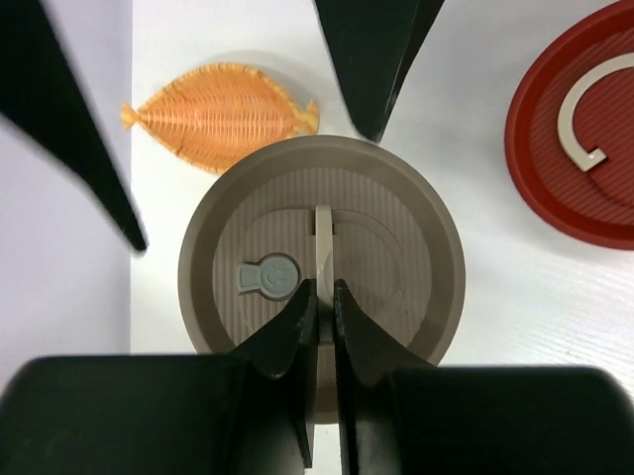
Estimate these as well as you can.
Point (230, 453) is at a depth of 0.030 m.
Along the camera's viewing axis, point (267, 260) is 0.152 m out.
In the comparison between point (390, 235) and point (409, 104), the closer to the camera is point (390, 235).
The distance between the lens and point (152, 253) is 0.562 m.
Looking through the camera, point (349, 133) is about 0.334 m away.
The scene depth at point (396, 203) is 0.159 m.
